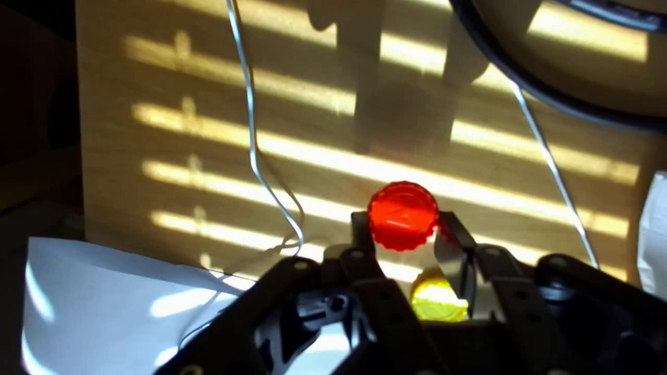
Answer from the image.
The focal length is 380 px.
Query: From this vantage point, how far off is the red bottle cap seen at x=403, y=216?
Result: roughly 0.157 m
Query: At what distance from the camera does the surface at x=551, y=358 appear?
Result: roughly 0.074 m
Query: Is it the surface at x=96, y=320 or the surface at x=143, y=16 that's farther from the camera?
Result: the surface at x=96, y=320
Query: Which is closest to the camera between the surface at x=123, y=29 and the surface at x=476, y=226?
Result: the surface at x=123, y=29
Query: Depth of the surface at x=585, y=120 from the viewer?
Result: roughly 0.176 m
